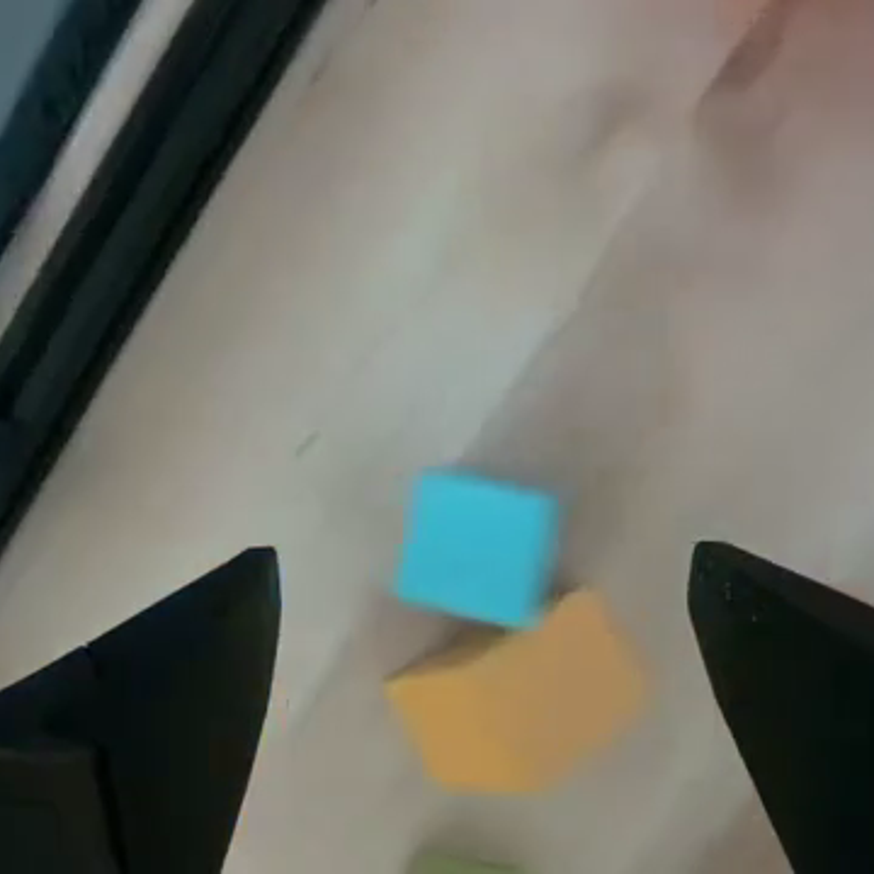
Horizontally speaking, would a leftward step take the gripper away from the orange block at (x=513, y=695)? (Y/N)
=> Y
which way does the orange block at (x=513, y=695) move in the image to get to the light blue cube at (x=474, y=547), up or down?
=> up
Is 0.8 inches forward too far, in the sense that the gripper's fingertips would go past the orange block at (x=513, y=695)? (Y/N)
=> N
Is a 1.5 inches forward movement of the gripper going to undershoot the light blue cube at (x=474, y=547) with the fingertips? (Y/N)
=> Y
